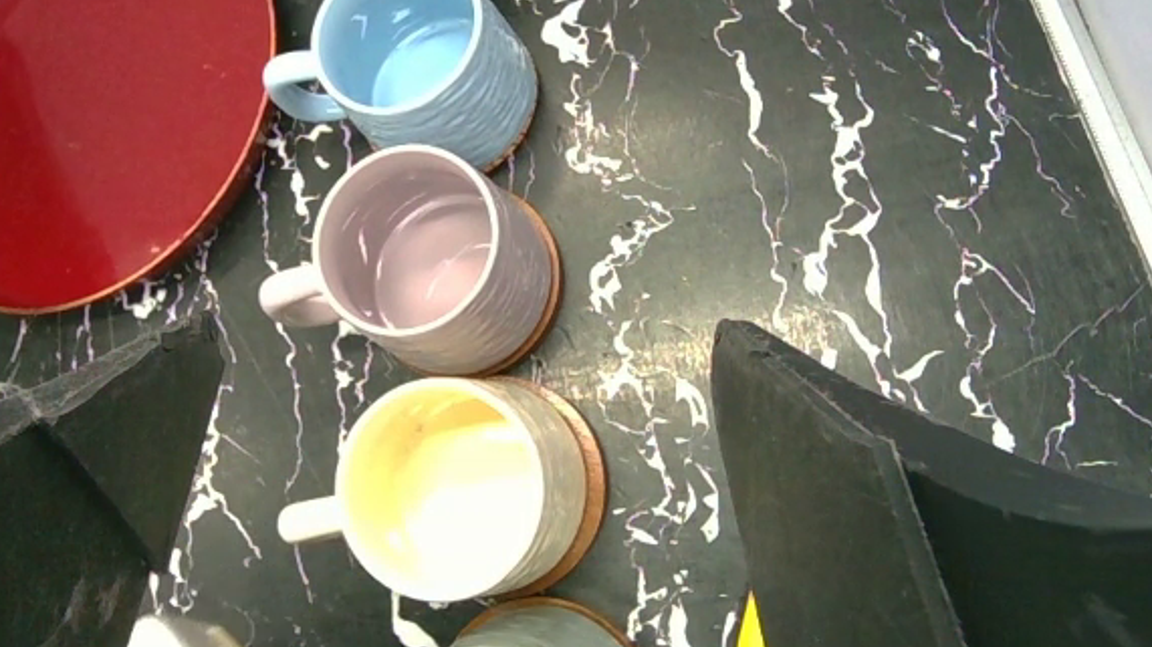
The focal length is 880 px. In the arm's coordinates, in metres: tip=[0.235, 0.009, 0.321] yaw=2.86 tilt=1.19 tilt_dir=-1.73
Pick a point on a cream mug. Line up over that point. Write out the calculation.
Cream mug: at (456, 502)
Where the gripper would land: (665, 445)
Gap right in the image ≈ -0.088 m
Gap up in the image ≈ -0.026 m
Image right, in the arm's axes = (cos(yaw), sin(yaw)) = (cos(2.86), sin(2.86)) = (-0.961, 0.278)
Image up, in the arm's axes = (-sin(yaw), cos(yaw)) = (-0.278, -0.961)
Move = gap right × image right + gap up × image up = -0.088 × (-0.961, 0.278) + (-0.026) × (-0.278, -0.961) = (0.092, 0.001) m
Target = tip + move = (0.235, 0.009) + (0.092, 0.001) = (0.327, 0.010) m
Length of the move = √(0.092² + 0.001²) = 0.092 m
Already lined up (within 0.02 m)? 0.092 ≥ 0.02, so no
